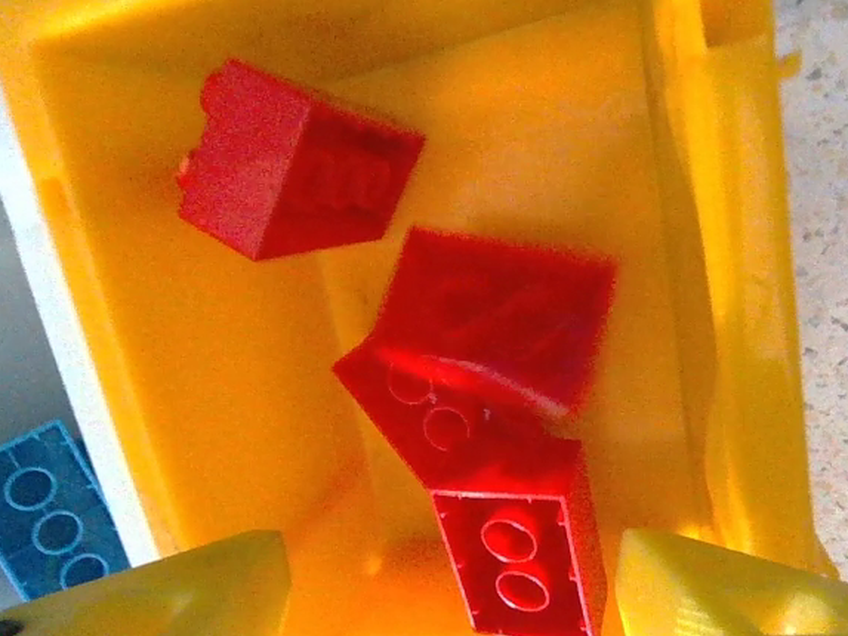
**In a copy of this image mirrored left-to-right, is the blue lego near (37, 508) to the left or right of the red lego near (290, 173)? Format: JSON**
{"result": "right"}

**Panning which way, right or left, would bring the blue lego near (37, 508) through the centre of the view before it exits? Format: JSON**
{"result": "left"}

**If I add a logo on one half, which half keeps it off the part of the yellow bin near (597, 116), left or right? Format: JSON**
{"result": "left"}

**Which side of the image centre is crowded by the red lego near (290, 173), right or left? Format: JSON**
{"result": "left"}

